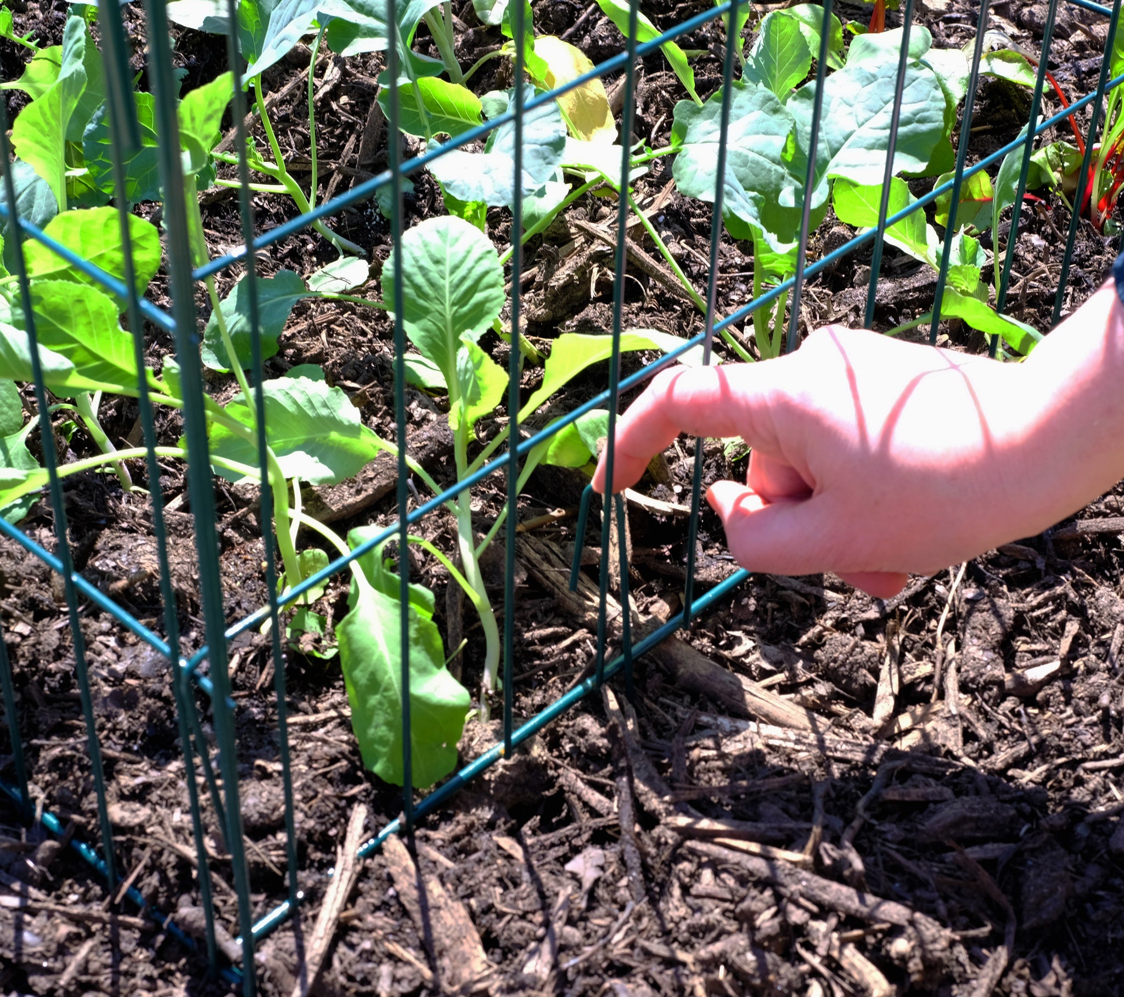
> What is the depth value of the green leaf at pixel (388, 691) (inches)? Round it. Say it as you would aloud.
twenty-seven inches
> What depth would a depth sensor at the camera report for the plant stem at pixel (313, 114) (inches)? Round it. Say it as you would aloud.
thirty-six inches
> how far is it the green leaf at pixel (388, 691) to the wood stick on soil at pixel (668, 650)
[inches] Round it. Say it as you would aloud.
five inches
> Tell me the distance from the viewpoint to the wood stick on soil at pixel (668, 650). [inches] Round it. Say it as you would aloud.
thirty inches
> Distance, the point at (788, 124) to the point at (986, 424) (inches)? Round it. Say it as you would aloud.
eight inches
> Tell me the distance from the camera to the point at (575, 229). [inches] Round it. Say it as you would aloud.
thirty-seven inches
> Estimate the true distance between the plant stem at pixel (313, 114) and the point at (422, 287). [inches] Round it. Say it as you would aloud.
eight inches
